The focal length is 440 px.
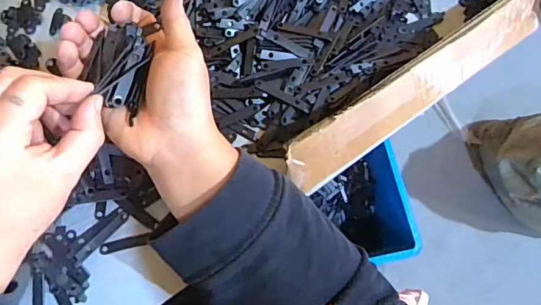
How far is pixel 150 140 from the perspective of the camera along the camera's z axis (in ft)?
0.945

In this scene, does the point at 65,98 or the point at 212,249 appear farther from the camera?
the point at 212,249

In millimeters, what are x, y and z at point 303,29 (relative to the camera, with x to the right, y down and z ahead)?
(30, -116, 405)

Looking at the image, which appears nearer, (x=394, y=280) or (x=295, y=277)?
(x=295, y=277)

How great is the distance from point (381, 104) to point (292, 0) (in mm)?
131

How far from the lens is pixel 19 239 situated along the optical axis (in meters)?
0.245

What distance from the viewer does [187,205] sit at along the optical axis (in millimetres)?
299

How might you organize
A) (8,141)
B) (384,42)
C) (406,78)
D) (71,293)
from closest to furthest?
1. (8,141)
2. (71,293)
3. (406,78)
4. (384,42)

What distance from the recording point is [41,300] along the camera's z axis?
339 millimetres

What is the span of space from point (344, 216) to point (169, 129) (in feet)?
3.019

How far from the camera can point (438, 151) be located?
1325 millimetres

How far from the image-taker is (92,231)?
357 mm

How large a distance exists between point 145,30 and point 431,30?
10.98 inches

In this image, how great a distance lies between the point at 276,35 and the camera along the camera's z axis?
1.298 feet

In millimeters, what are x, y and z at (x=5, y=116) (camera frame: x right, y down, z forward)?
(-138, -19, 218)

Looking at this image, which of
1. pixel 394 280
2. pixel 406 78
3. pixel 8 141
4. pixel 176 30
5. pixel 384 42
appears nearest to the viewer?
pixel 8 141

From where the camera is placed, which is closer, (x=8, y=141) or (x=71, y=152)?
(x=8, y=141)

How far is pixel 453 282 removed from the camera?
1.227 metres

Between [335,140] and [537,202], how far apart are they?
2.912 ft

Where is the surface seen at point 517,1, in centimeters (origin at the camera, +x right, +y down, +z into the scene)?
(22.8, -14.1, 41.3)

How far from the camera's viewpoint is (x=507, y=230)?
48.83 inches

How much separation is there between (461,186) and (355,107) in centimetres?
106.6

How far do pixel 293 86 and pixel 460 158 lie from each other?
40.97 inches
